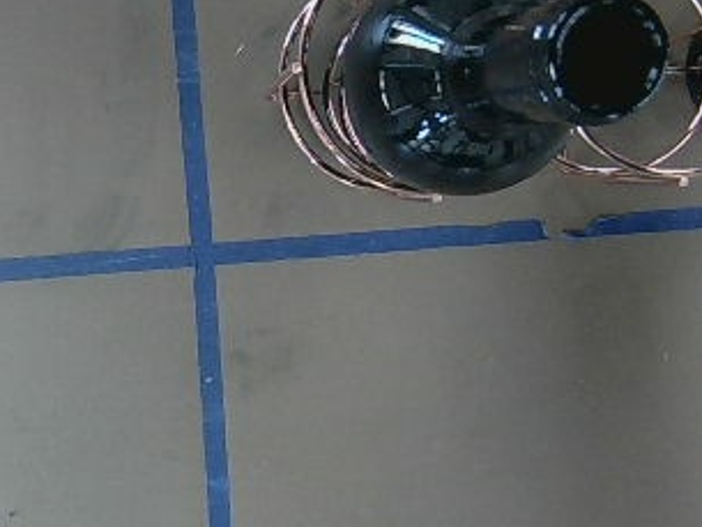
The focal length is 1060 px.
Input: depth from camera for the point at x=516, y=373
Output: The point at x=516, y=373 lies at roughly 496 millimetres from the camera.
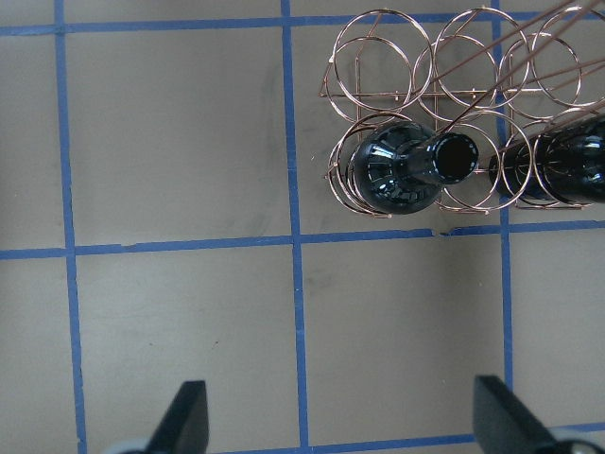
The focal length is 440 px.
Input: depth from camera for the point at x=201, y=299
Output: The point at x=201, y=299 lies at roughly 482 millimetres from the camera.
